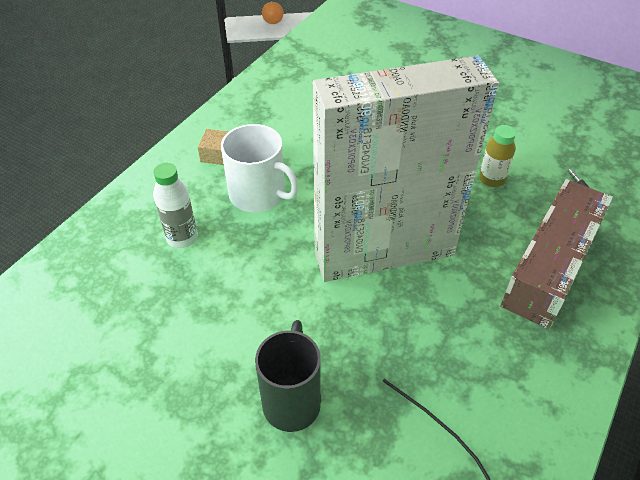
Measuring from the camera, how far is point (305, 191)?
970 millimetres

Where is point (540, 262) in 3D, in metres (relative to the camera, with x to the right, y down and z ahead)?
(0.281, 0.029, 0.791)

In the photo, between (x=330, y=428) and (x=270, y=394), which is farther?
(x=330, y=428)

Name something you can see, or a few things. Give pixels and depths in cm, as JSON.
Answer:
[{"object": "box", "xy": [396, 162], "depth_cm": 71.4}]

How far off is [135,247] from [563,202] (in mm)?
607

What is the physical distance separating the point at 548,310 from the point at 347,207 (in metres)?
0.286

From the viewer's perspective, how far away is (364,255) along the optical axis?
831 mm

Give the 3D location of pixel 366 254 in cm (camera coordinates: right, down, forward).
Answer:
(6.2, 1.9, 83.1)

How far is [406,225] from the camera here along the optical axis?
2.643 ft

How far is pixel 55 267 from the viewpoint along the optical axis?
2.863 feet

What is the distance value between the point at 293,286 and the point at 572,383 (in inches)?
14.68

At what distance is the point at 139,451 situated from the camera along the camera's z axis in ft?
2.300

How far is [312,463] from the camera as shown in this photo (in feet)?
2.270

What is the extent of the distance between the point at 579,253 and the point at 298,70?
633 mm

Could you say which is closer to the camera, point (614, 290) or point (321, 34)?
point (614, 290)

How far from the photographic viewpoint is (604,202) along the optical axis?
0.860 meters

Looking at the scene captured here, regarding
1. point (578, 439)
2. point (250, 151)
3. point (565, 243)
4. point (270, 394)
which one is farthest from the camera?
point (250, 151)

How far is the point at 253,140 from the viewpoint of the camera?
3.094 feet
